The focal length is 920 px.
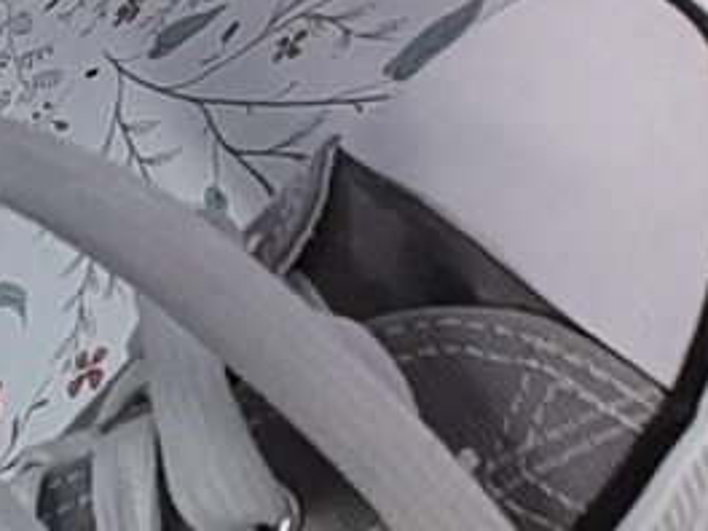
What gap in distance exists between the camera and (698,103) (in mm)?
112

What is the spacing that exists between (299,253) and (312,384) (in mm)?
36

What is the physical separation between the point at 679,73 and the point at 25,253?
21.5cm

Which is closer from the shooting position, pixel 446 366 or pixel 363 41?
pixel 446 366

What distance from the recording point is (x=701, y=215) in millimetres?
107

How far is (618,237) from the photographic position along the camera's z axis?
109 millimetres

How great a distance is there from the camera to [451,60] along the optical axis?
0.138m

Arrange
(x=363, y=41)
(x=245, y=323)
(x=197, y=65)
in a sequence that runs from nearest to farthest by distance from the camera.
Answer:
(x=245, y=323) → (x=363, y=41) → (x=197, y=65)

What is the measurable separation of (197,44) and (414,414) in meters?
0.212

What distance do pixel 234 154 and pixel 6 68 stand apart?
196mm

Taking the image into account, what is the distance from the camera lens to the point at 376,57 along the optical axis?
8.73 inches

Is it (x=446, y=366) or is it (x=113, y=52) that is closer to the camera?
(x=446, y=366)

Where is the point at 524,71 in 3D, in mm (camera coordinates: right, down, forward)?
(24, -28, 127)

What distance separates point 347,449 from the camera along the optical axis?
3.54 inches

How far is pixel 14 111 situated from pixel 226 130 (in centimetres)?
14.2

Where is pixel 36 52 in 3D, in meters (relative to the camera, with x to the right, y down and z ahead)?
(-0.130, -0.092, 0.362)

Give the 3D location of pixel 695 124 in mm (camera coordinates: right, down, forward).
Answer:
(44, -19, 111)

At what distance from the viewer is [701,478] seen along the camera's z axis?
0.102m

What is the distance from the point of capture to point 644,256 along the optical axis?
107 millimetres

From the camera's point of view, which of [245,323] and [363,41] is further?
[363,41]

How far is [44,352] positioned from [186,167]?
0.063m

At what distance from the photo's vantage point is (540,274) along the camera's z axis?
109 millimetres

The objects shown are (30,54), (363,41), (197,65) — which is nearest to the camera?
(363,41)
